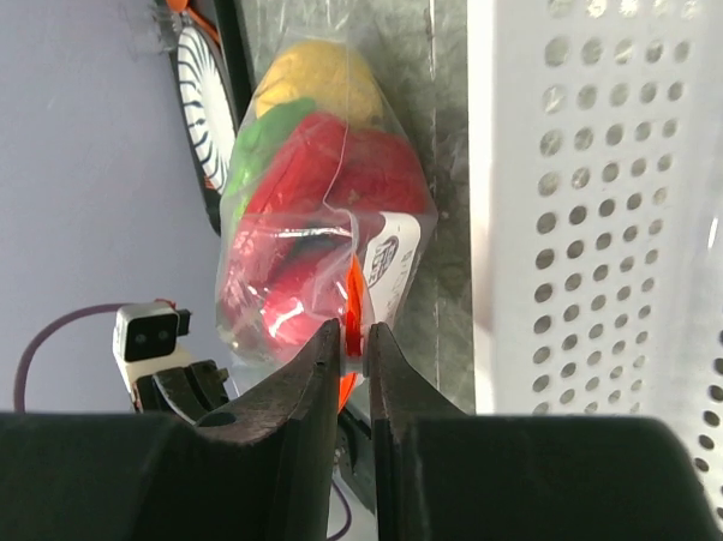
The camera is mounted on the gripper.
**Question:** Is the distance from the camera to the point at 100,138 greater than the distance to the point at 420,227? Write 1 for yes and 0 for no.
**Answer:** 1

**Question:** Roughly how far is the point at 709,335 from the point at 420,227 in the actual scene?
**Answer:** 12.3 centimetres

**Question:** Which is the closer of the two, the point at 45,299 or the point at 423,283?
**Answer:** the point at 423,283

